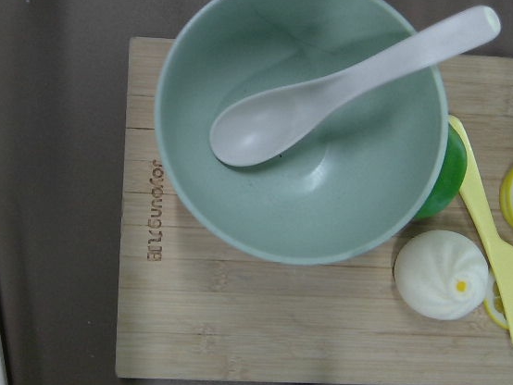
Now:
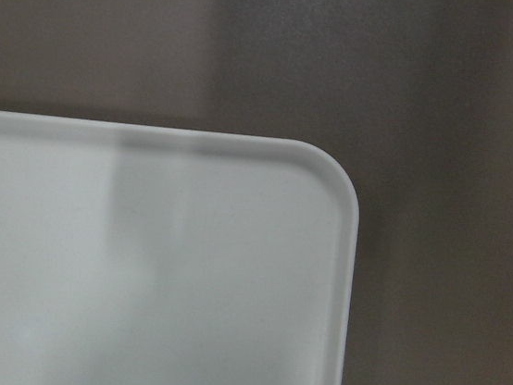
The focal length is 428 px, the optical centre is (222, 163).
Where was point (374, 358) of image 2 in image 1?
[26, 310]
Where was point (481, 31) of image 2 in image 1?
[43, 83]
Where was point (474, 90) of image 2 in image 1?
[48, 122]
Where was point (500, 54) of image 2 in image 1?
[59, 95]
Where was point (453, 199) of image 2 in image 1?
[51, 195]
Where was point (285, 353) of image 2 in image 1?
out of view
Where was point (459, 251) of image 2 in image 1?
[63, 227]
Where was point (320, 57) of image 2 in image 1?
out of view
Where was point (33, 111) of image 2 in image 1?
out of view
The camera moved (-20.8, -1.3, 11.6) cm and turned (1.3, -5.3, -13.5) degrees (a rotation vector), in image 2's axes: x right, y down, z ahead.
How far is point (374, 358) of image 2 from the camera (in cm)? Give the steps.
In image 1: (26, 310)
Lens distortion: small
Without the rotation = (26, 310) rotated by (-1.3, 5.3, 13.5) degrees = (42, 271)
Parallax in x = 42 - 374 = -332 px
Pixels from centre = 42 - 222 = -180 px
Depth = (focal length * move right - pixels from centre * move ahead) / parallax = (428 * (-20.8) - (-180) * 11.6) / (-332) = (-8902.4 - (-2088)) / (-332) = -6814.4 / (-332) = 20.5 cm
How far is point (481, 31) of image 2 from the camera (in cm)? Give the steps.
In image 1: (43, 83)
Lens distortion: small
Without the rotation = (43, 83) rotated by (-1.3, 5.3, 13.5) degrees = (110, 62)
Parallax in x = 110 - 481 = -371 px
Pixels from centre = 110 - 222 = -112 px
Depth = (focal length * move right - pixels from centre * move ahead) / parallax = (428 * (-20.8) - (-112) * 11.6) / (-371) = (-8902.4 - (-1299.2)) / (-371) = -7603.2 / (-371) = 20.5 cm
